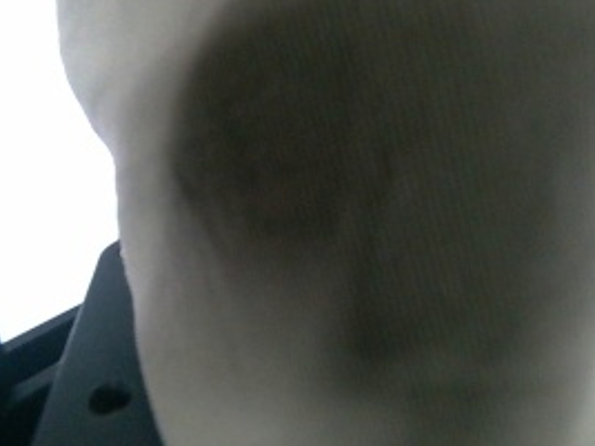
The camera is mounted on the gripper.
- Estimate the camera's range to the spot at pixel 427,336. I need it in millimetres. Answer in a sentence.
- I'd say 52 mm.
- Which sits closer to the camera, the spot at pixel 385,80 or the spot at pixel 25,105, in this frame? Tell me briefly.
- Going with the spot at pixel 385,80.
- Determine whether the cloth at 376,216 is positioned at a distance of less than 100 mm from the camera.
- Yes.
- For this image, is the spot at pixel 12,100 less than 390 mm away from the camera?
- Yes.
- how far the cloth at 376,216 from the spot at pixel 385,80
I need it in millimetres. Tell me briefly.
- Around 13 mm, point to point.
